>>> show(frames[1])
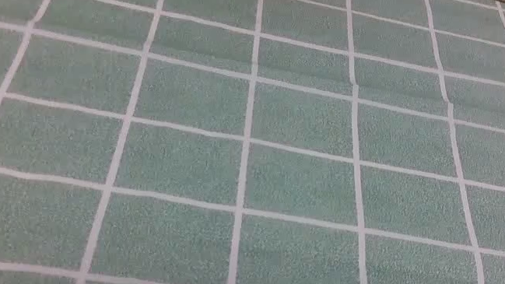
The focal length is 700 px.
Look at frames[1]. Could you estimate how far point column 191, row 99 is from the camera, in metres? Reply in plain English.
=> About 0.297 m.
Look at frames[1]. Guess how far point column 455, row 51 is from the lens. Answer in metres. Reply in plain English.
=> Point column 455, row 51 sits about 0.370 m away.
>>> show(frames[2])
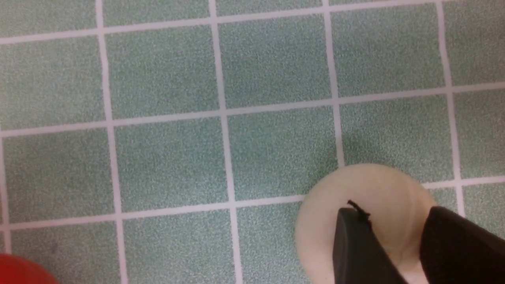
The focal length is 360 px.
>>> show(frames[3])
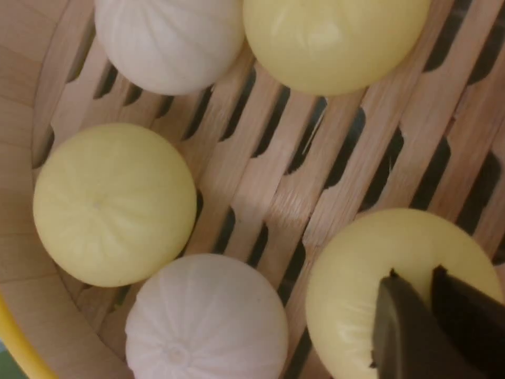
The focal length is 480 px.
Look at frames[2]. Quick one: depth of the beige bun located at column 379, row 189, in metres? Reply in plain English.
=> Around 0.121 m.
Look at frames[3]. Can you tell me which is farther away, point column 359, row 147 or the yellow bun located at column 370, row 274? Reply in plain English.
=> I think point column 359, row 147.
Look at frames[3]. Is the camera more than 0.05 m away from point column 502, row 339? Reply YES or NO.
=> YES
